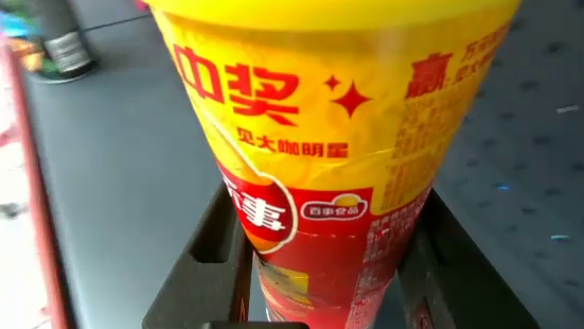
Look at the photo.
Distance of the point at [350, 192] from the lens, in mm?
67 mm
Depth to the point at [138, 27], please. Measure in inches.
17.1 in
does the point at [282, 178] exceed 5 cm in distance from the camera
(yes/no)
Yes
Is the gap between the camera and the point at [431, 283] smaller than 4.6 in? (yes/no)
Yes
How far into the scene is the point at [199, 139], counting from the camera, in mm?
317 mm
